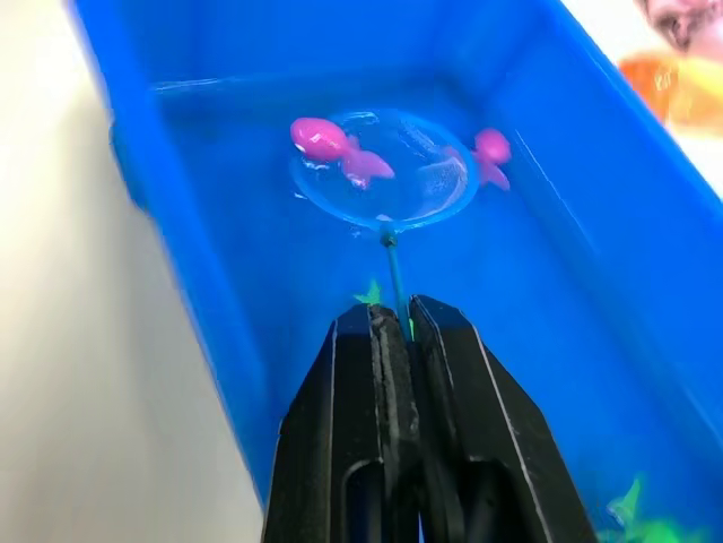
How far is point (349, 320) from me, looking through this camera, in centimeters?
Somewhere near 7.8 centimeters.
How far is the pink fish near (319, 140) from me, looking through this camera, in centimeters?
Somewhere near 17.6 centimeters.
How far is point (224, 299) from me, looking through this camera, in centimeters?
Somewhere near 10.0 centimeters.
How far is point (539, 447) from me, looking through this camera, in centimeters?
Somewhere near 5.9 centimeters.
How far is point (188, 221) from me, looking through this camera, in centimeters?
Somewhere near 10.6 centimeters.
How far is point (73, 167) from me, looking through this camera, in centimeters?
Somewhere near 18.4 centimeters.
